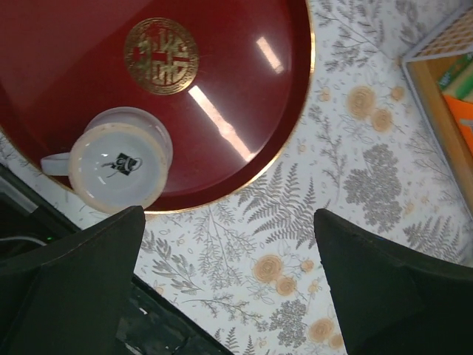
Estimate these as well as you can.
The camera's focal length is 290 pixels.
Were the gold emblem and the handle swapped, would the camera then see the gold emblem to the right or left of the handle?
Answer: Left.
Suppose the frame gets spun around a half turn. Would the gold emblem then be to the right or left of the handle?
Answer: Left.
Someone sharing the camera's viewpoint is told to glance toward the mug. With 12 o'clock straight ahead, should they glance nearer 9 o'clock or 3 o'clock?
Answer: 9 o'clock.
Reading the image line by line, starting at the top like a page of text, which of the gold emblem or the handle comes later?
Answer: The handle.
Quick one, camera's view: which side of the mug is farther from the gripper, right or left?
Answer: Left.
